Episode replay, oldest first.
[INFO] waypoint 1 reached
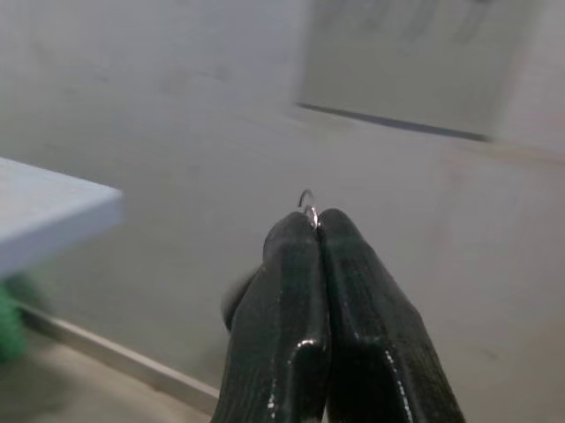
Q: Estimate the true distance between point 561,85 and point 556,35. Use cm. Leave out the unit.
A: 6.3
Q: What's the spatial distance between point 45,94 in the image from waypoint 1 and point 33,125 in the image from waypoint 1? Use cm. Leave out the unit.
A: 8.9
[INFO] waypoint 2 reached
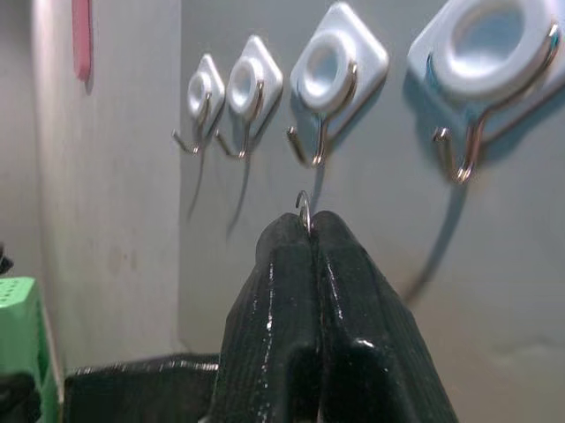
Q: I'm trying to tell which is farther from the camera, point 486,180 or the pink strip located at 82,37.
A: pink strip located at 82,37
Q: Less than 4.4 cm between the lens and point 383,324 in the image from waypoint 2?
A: nope
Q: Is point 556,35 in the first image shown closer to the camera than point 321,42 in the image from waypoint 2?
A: nope
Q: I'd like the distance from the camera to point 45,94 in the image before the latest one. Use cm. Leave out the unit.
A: 85.4
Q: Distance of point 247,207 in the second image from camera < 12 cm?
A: nope
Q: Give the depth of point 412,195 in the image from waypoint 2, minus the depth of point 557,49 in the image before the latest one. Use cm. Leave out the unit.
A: -33.5
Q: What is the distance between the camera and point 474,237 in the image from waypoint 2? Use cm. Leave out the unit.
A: 11.3
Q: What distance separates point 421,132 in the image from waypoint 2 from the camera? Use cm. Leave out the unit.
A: 12.6
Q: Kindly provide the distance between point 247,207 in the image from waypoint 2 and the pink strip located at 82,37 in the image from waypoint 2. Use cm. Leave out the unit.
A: 58.6
